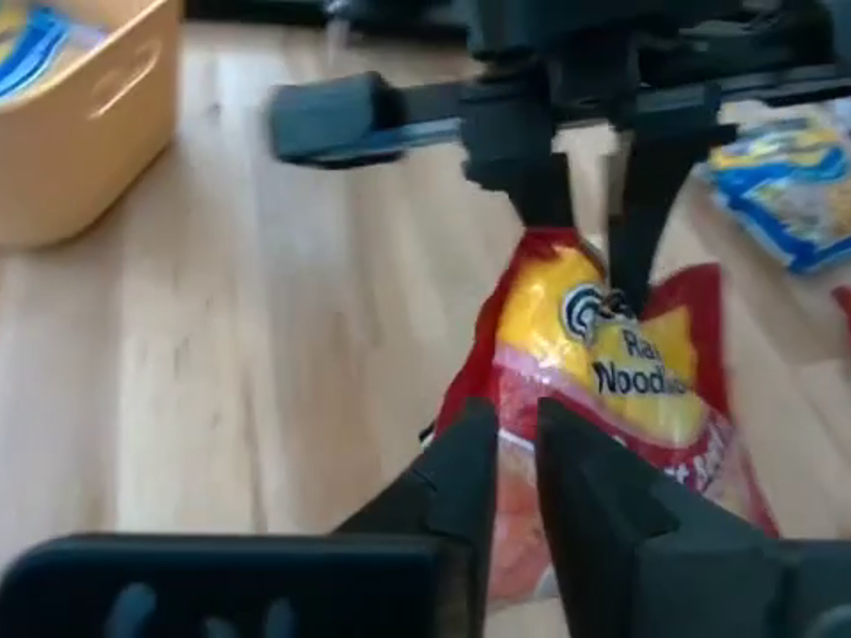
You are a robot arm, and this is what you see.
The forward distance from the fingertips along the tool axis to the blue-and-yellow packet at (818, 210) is 24.4 centimetres.
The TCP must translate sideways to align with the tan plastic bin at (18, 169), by 17.3 centimetres left.
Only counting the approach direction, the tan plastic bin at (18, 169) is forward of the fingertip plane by 11.4 centimetres.
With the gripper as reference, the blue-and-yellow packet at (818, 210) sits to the right.
